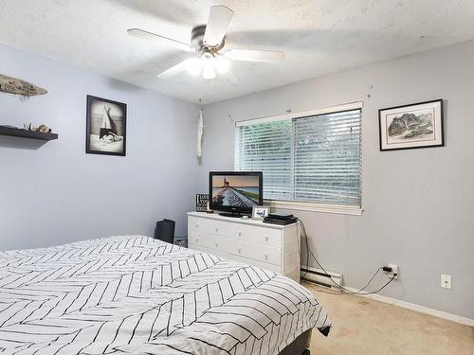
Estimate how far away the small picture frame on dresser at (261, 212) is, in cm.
328.5
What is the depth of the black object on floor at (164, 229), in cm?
356.1
